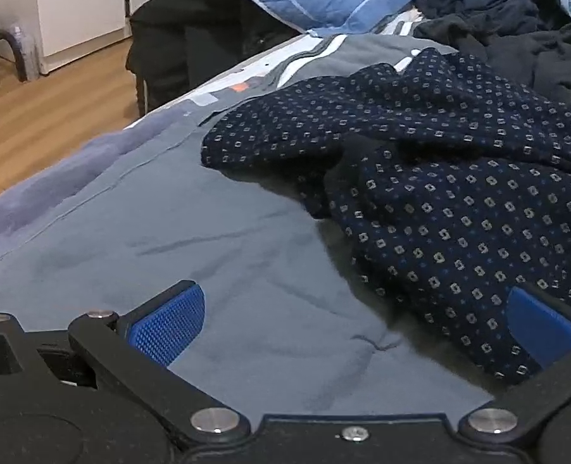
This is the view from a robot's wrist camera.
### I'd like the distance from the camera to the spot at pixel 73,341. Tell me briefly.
Depth: 90 millimeters.

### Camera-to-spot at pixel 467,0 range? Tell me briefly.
Roughly 694 millimeters from the viewpoint.

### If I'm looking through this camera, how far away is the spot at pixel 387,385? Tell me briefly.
It's 253 millimeters away.

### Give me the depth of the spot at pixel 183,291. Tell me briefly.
Close to 135 millimeters.

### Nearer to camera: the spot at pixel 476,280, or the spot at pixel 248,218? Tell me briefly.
The spot at pixel 476,280 is closer to the camera.

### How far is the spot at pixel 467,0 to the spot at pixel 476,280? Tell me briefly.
Approximately 641 millimeters.

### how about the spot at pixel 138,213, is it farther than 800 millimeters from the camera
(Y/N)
N

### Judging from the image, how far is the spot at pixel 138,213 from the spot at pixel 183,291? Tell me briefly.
Around 222 millimeters.

